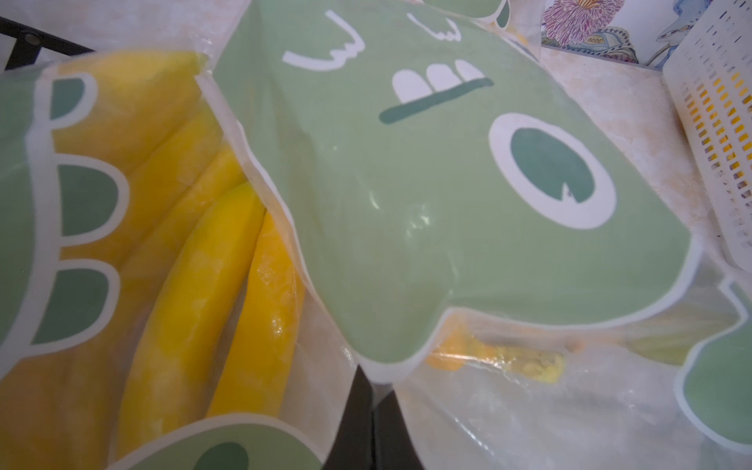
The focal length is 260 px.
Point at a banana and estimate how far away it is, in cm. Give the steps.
Position in the image: (252, 384)
Endpoints: (240, 315), (297, 331)
Span in the image = sqrt((297 - 240)**2 + (331 - 315)**2) = 59 px
Actual span ~ 3.2 cm
Distance = focal length * actual span / span in the image = 260 * 3.2 / 59 = 14.1 cm
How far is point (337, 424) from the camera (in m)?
0.16
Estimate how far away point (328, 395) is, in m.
0.17
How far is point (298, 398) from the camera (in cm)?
16.1
